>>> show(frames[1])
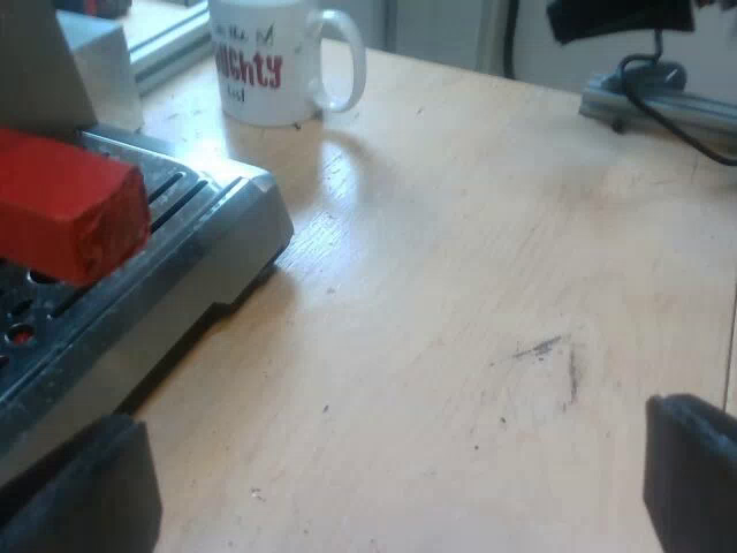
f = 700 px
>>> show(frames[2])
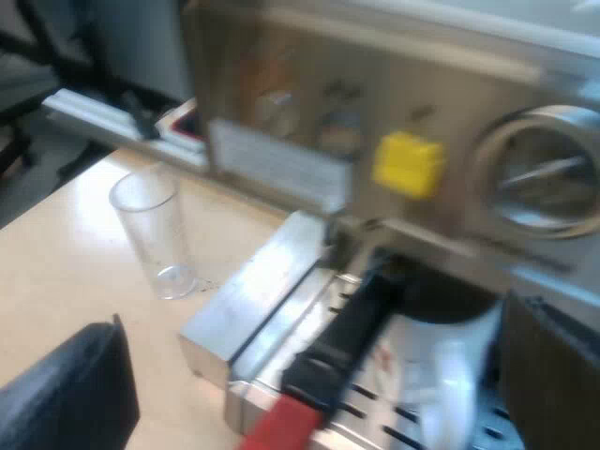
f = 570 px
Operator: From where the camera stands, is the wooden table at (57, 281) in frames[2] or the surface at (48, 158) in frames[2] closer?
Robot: the wooden table at (57, 281) in frames[2]
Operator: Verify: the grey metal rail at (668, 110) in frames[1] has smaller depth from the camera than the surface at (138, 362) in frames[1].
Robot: no
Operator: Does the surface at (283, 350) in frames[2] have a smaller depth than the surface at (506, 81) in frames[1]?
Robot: yes
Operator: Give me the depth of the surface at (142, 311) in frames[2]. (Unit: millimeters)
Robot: 506 millimeters
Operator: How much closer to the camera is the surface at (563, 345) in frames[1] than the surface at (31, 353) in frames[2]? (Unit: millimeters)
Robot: 108 millimeters
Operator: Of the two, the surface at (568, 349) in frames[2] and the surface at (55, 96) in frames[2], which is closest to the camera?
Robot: the surface at (568, 349) in frames[2]
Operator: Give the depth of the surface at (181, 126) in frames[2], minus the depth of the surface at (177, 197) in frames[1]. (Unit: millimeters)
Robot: 322 millimeters
